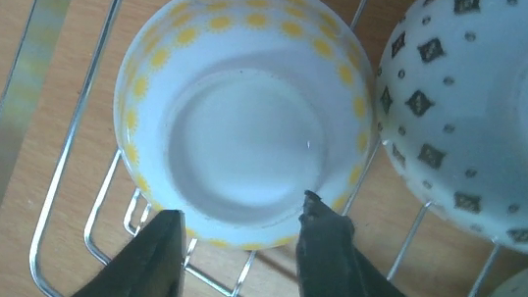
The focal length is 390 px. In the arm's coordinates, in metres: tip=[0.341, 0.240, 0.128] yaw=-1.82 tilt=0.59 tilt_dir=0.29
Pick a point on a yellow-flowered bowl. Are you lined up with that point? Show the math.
Yellow-flowered bowl: pixel (242, 112)
Spot straight below the gripper: (275, 201)
Gap right in the picture ≈ -0.010 m
Gap up in the picture ≈ 0.030 m
Picture right, in the arm's axes = (cos(yaw), sin(yaw)) = (cos(-1.82), sin(-1.82)) = (-0.247, -0.969)
Picture up, in the arm's axes = (-sin(yaw), cos(yaw)) = (0.969, -0.247)
Move = gap right × picture right + gap up × picture up = -0.010 × (-0.247, -0.969) + 0.030 × (0.969, -0.247) = (0.032, 0.002) m
Goal = tip + move = (0.341, 0.240) + (0.032, 0.002) = (0.373, 0.242) m
Length of the move = √(0.032² + 0.002²) = 0.032 m
Lined up (within 0.02 m)? 0.032 ≥ 0.02, so no
